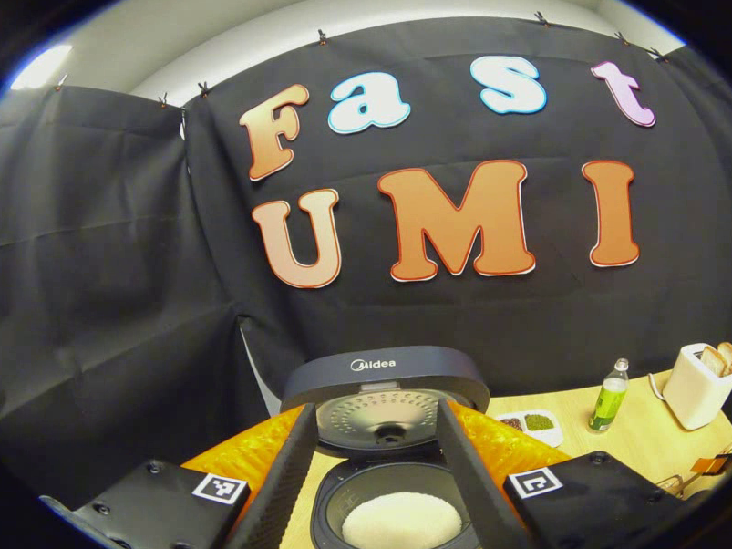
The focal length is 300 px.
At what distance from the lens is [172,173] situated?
860mm

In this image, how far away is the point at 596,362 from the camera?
1.821ft

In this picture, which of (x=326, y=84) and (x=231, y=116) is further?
(x=231, y=116)

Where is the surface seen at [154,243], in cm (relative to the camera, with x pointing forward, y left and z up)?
(75.3, 67.9, 11.9)

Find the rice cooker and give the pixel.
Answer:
(396,462)

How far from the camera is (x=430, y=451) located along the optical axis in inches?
13.88

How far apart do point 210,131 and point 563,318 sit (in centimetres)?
137.6

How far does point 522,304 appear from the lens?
25.08 inches

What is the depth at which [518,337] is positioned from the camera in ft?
2.154

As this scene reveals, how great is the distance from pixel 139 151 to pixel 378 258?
92.8 centimetres

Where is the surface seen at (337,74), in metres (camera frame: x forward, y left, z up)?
(0.670, 0.085, 0.676)

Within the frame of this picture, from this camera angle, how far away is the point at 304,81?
28.18 inches

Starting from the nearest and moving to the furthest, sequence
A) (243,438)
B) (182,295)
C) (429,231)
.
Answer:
(243,438) → (429,231) → (182,295)

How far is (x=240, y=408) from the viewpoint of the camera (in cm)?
99.8

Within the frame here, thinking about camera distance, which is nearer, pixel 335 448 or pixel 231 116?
pixel 335 448

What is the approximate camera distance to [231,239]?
98.8cm

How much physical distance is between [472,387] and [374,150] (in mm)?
667

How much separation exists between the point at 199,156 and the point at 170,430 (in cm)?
111.4
